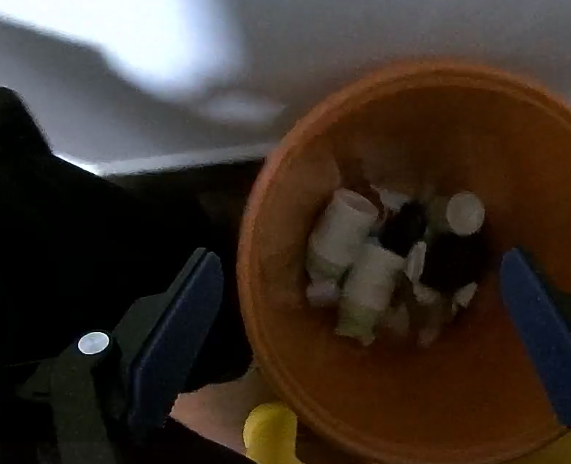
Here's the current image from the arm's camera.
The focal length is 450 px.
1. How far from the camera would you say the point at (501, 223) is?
388 mm
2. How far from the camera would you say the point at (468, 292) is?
434 mm
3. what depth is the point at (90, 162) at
409 mm
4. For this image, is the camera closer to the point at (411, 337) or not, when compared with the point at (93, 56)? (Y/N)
N
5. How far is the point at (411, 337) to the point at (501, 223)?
145 mm
